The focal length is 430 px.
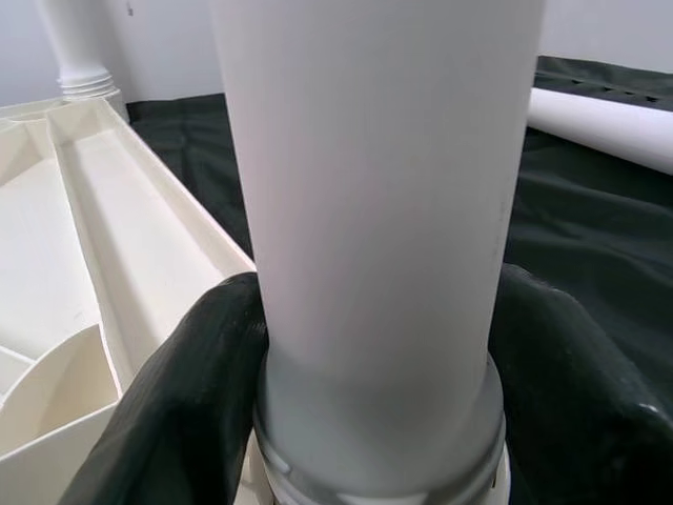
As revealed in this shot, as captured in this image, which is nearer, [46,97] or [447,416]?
[447,416]

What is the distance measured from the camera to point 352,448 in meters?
0.063

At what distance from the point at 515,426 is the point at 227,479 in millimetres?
45

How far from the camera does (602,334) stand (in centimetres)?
6.3

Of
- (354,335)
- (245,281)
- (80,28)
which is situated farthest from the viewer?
(80,28)

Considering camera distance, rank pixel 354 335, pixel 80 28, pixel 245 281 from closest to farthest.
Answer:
pixel 354 335 < pixel 245 281 < pixel 80 28

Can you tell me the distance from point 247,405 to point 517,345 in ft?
0.147

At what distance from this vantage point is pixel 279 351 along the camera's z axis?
0.219ft

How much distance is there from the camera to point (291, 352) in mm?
64

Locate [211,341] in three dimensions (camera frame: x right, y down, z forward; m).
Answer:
(-0.019, 0.014, 0.064)

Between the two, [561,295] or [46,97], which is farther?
[46,97]

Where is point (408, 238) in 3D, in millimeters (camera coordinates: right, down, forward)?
(9, -1, 52)

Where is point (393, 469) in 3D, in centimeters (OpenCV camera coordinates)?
(0.9, 3.2, 6.2)

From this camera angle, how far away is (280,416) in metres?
0.068

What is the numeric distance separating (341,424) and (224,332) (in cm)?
2.2

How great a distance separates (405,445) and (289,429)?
0.059 ft

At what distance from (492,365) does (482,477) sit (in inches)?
0.67

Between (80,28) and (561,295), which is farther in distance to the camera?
(80,28)

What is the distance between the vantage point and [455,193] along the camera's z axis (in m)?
0.052

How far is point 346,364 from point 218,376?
19 mm

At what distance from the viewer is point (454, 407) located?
63 millimetres

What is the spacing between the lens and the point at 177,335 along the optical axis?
0.222 ft

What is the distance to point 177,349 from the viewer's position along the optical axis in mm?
63
